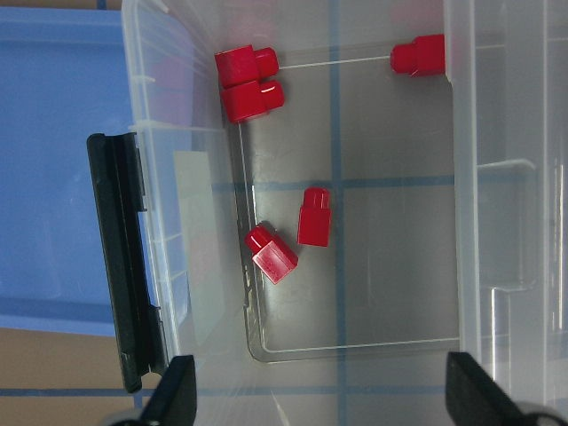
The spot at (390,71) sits 16.3 inches from the camera.
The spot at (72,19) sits 15.9 inches from the camera.
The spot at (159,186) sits 10.9 inches from the camera.
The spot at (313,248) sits 17.5 inches from the camera.
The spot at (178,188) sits 11.9 inches from the camera.
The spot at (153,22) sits 10.9 inches from the camera.
